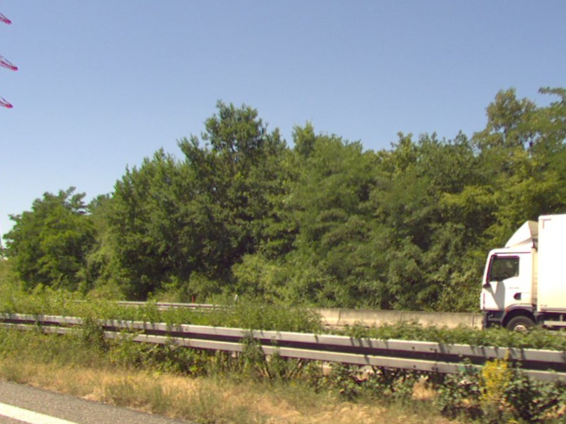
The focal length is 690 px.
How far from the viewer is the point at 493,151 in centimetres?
3551

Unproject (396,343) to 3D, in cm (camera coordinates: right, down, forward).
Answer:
(121, 136, 721)

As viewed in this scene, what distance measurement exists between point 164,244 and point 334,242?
15.4m

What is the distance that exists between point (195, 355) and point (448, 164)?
1067 inches

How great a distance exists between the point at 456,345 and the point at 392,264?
26.6 m

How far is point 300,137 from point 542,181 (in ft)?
48.7

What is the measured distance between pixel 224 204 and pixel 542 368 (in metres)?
40.1

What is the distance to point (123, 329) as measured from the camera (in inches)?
428

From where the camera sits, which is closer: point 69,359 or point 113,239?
point 69,359

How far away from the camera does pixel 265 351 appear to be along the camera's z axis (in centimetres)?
850

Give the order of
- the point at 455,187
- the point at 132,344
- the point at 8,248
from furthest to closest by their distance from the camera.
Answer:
1. the point at 8,248
2. the point at 455,187
3. the point at 132,344

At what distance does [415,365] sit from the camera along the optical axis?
706cm

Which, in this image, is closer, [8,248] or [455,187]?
[455,187]

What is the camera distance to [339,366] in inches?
370

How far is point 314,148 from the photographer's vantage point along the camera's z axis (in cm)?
4271

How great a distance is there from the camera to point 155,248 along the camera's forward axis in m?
49.6

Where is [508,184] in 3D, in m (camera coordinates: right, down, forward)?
(10.47, -1.21, 31.86)

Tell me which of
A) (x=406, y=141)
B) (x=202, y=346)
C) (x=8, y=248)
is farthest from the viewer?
(x=8, y=248)

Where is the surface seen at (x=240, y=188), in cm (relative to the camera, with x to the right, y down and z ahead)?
(-274, -149, 4578)

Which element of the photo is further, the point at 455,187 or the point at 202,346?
the point at 455,187

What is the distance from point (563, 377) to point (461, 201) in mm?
27955

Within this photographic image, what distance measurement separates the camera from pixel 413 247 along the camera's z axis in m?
32.9

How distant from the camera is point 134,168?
171 feet
